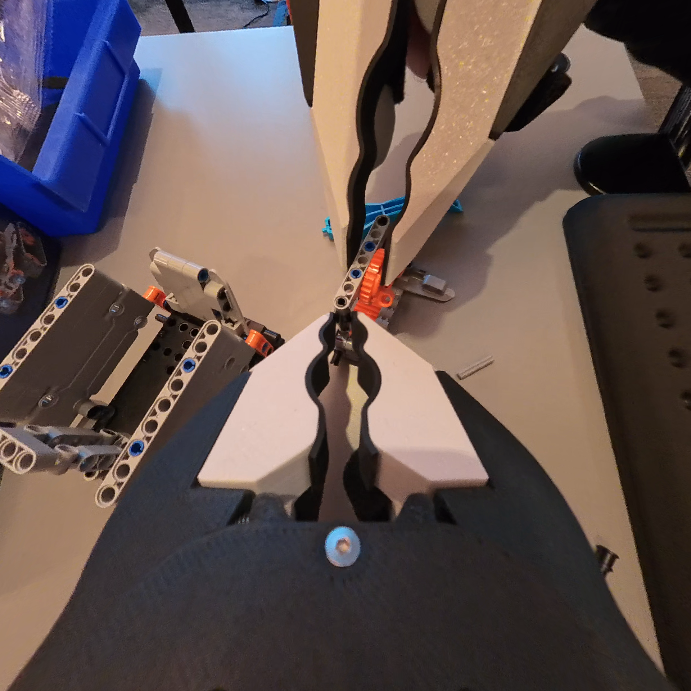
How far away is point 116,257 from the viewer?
215 mm

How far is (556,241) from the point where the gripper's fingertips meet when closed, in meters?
0.16

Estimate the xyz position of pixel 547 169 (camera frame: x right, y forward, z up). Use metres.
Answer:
(0.149, 0.213, 0.129)

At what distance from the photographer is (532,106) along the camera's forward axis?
101 mm

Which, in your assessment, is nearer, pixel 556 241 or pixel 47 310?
pixel 47 310

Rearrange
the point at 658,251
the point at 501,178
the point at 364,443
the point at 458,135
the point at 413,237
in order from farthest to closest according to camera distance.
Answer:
the point at 501,178, the point at 658,251, the point at 413,237, the point at 458,135, the point at 364,443

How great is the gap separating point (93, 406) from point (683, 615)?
0.28 metres

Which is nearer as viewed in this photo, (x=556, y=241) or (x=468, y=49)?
(x=468, y=49)

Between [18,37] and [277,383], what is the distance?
1.058 ft

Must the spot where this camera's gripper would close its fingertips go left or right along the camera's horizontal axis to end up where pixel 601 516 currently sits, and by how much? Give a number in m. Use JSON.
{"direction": "right", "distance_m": 0.128}

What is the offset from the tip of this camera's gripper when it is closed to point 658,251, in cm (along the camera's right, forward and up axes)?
(18.0, 1.5, 3.9)

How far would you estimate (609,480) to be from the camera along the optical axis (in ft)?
0.49

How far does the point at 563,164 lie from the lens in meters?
0.21

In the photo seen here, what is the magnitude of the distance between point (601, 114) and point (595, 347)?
19.8 centimetres

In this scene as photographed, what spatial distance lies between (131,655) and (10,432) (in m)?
0.10

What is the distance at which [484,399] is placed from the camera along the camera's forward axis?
167 millimetres

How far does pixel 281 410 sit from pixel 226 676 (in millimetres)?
50

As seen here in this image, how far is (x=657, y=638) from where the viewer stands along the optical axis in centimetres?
12.9

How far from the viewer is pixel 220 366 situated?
122mm

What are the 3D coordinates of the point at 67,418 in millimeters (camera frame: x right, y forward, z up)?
(-133, 139, -35)

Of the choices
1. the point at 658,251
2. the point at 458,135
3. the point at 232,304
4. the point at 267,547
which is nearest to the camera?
the point at 267,547

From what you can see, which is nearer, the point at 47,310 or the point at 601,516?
the point at 47,310

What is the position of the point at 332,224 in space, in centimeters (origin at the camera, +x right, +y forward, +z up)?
(-0.6, 13.2, 5.5)

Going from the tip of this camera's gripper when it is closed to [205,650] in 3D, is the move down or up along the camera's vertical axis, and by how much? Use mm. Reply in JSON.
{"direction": "down", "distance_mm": 56}

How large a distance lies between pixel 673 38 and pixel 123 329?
0.32 metres

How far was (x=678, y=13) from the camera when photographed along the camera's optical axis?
0.458 ft

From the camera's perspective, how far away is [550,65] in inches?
3.18
